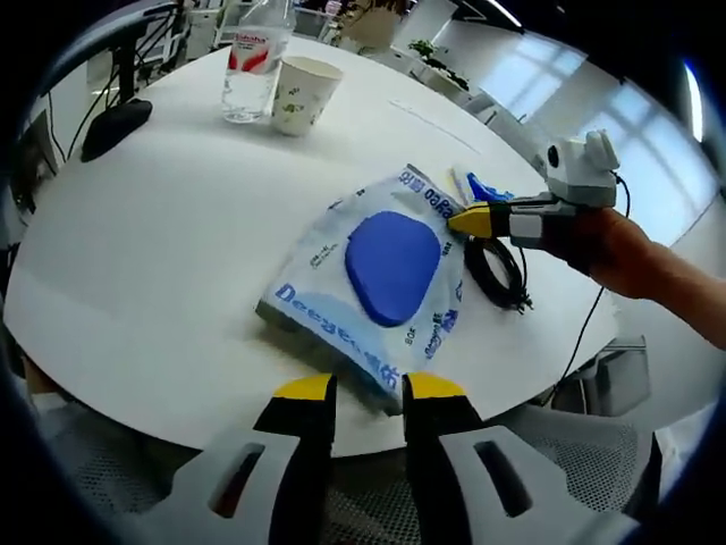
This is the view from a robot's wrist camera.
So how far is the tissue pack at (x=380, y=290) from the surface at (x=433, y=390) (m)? 0.084
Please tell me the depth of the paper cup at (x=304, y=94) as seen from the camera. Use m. 0.176
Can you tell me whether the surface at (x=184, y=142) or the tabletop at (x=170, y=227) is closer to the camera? tabletop at (x=170, y=227)
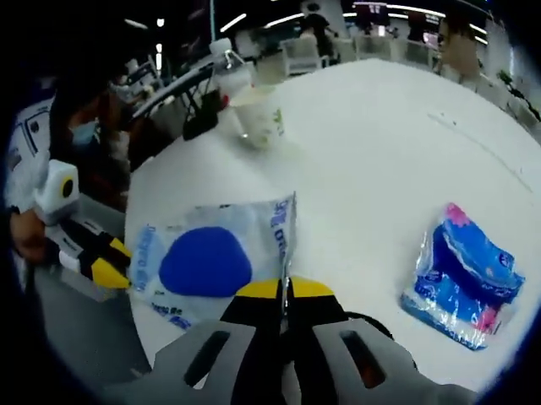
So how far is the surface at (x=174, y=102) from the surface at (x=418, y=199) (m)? 1.697
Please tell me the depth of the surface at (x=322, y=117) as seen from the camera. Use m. 0.280
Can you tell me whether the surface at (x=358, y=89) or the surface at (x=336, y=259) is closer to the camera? surface at (x=336, y=259)
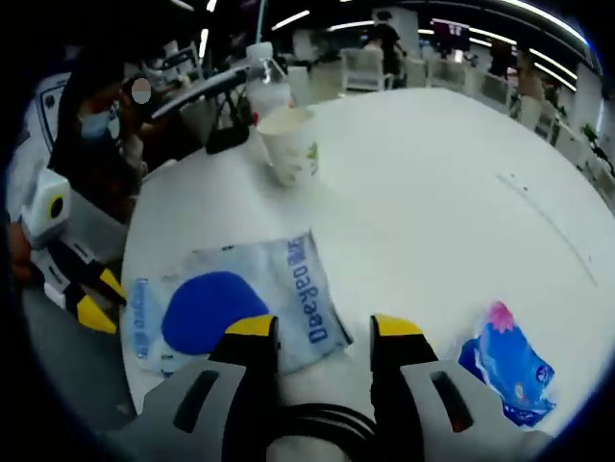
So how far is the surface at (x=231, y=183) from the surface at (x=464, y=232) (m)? 0.300
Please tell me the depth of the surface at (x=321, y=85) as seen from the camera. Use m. 2.884
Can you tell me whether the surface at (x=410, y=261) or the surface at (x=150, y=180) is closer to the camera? surface at (x=410, y=261)
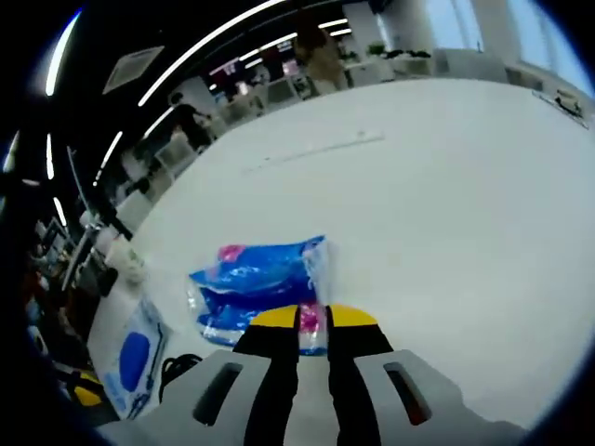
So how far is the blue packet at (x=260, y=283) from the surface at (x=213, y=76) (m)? 3.834
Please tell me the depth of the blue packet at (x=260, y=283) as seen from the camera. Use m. 0.147
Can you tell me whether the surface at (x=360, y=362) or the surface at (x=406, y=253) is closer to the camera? surface at (x=360, y=362)
